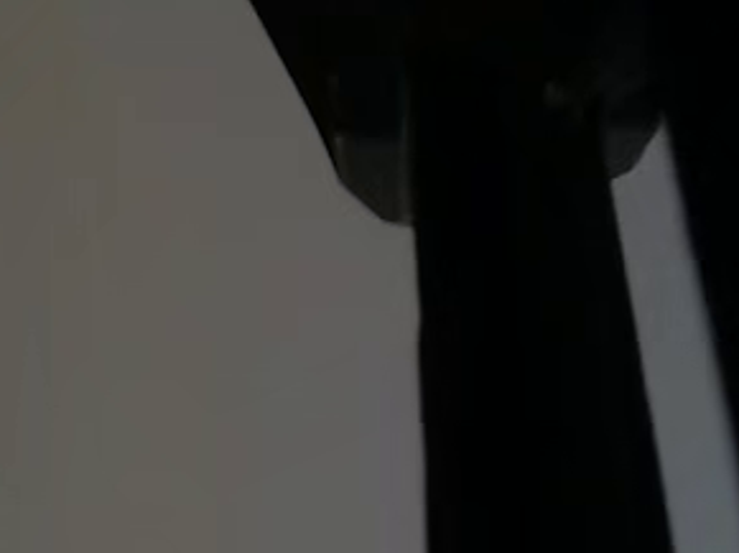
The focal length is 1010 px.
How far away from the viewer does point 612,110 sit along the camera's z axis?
6.4cm

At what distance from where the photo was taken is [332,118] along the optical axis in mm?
74

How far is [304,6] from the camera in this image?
2.83 inches

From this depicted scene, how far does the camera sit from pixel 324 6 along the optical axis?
2.78 inches

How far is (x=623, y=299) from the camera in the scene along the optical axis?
0.062 m

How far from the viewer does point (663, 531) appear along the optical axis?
0.057 metres

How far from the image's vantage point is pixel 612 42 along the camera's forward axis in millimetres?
63
